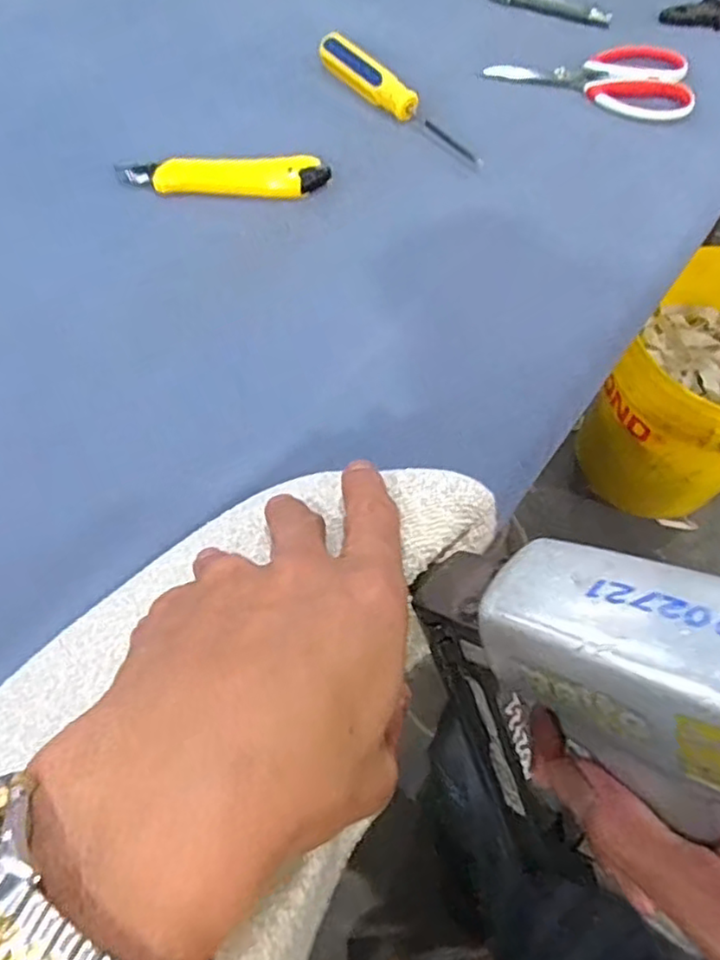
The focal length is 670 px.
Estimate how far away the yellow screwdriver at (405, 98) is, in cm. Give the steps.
Edges: (320, 41), (480, 165)
Actual size across the line of sight ≈ 17.7 cm
Size in the image = √((480 − 320)² + (165 − 41)²) = 202 px
Distance from the camera = focal length × actual size / size in the image = 670 × 17.7 / 202 = 58.7 cm
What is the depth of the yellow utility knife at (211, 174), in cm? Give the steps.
Edges: (120, 181), (331, 177)
Actual size across the line of sight ≈ 17.0 cm
Size in the image = √((331 − 120)² + (181 − 177)²) = 211 px
Distance from the camera = focal length × actual size / size in the image = 670 × 17.0 / 211 = 54.0 cm
